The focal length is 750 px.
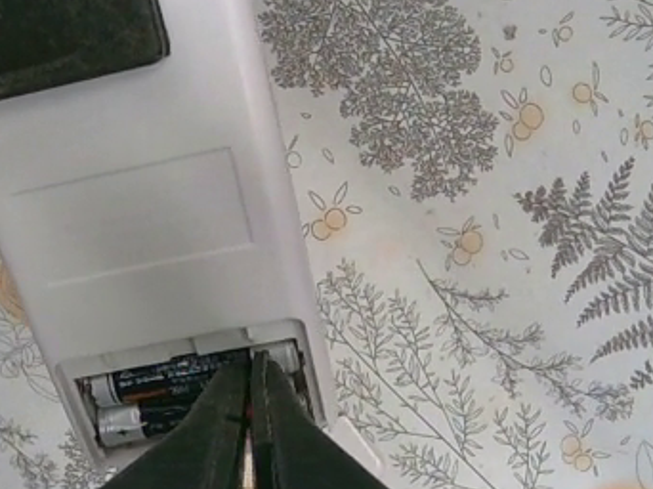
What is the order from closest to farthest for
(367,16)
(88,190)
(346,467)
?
(346,467) → (88,190) → (367,16)

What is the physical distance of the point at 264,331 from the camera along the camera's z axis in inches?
5.43

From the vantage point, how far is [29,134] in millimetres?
118

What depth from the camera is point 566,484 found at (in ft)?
1.149

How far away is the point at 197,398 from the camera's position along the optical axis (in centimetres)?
11.9

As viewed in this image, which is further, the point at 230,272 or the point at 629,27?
the point at 629,27

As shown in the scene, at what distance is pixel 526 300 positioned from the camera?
1.122 ft

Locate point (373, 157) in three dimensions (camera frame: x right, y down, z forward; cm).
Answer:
(2.0, -3.7, 33.1)

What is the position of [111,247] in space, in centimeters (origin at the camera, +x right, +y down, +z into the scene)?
(-3.7, 0.0, 12.7)

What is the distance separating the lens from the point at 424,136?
0.333m

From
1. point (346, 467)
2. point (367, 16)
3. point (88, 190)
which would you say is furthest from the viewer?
point (367, 16)

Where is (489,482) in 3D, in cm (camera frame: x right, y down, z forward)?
(7.4, 10.9, 34.6)

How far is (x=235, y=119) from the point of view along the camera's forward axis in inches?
4.72

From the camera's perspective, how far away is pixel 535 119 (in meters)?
0.337

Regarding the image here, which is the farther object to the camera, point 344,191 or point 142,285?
point 344,191

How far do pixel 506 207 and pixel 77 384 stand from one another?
0.783 feet

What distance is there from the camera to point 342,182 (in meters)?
0.330

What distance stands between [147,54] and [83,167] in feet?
0.076

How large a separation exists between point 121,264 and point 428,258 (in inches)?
8.79

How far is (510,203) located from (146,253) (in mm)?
239

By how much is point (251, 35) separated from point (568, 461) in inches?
11.54

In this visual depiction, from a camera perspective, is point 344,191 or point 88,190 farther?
point 344,191

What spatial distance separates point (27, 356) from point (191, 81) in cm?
24.5
